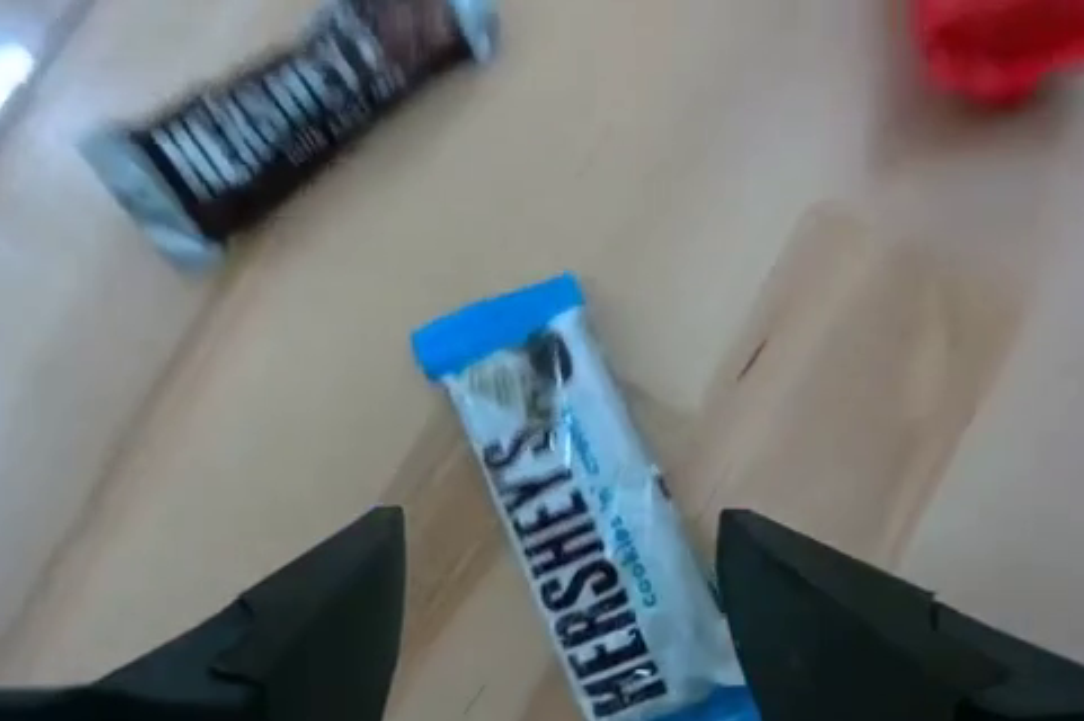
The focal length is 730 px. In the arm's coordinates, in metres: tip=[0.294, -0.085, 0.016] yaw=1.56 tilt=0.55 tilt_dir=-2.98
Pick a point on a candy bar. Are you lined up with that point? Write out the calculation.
Candy bar: at (602, 537)
Spot straight below the gripper: (567, 541)
Error right in the image: about 0.006 m
Error up in the image: about 0.000 m
Image right, in the arm's axes = (cos(yaw), sin(yaw)) = (cos(1.56), sin(1.56)) = (0.011, 1.000)
Image up, in the arm's axes = (-sin(yaw), cos(yaw)) = (-1.000, 0.011)
Move = error right * image right + error up * image up = 0.006 * (0.011, 1.000) + 0.000 * (-1.000, 0.011) = (0.000, 0.006) m
Goal = tip + move = (0.294, -0.085) + (0.000, 0.006) = (0.294, -0.079) m
Length of the move = sqrt(0.000^2 + 0.006^2) = 0.006 m
Lined up (within 0.02 m)? 0.006 < 0.02, so yes
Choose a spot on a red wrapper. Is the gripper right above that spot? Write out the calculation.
Red wrapper: at (1019, 41)
Spot straight below the gripper: (567, 541)
Error right in the image: about 0.080 m
Error up in the image: about 0.084 m
Image right, in the arm's axes = (cos(yaw), sin(yaw)) = (cos(1.56), sin(1.56)) = (0.011, 1.000)
Image up, in the arm's axes = (-sin(yaw), cos(yaw)) = (-1.000, 0.011)
Move = error right * image right + error up * image up = 0.080 * (0.011, 1.000) + 0.084 * (-1.000, 0.011) = (-0.083, 0.081) m
Goal = tip + move = (0.294, -0.085) + (-0.083, 0.081) = (0.211, -0.004) m
Length of the move = sqrt((-0.083)^2 + 0.081^2) = 0.116 m
Lined up (within 0.02 m)? 0.116 >= 0.02, so no
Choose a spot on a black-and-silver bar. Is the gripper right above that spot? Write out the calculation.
Black-and-silver bar: at (294, 107)
Spot straight below the gripper: (567, 541)
Error right in the image: about -0.052 m
Error up in the image: about 0.084 m
Image right, in the arm's axes = (cos(yaw), sin(yaw)) = (cos(1.56), sin(1.56)) = (0.011, 1.000)
Image up, in the arm's axes = (-sin(yaw), cos(yaw)) = (-1.000, 0.011)
Move = error right * image right + error up * image up = -0.052 * (0.011, 1.000) + 0.084 * (-1.000, 0.011) = (-0.085, -0.051) m
Goal = tip + move = (0.294, -0.085) + (-0.085, -0.051) = (0.209, -0.136) m
Length of the move = sqrt((-0.085)^2 + (-0.051)^2) = 0.099 m
Lined up (within 0.02 m)? 0.099 >= 0.02, so no
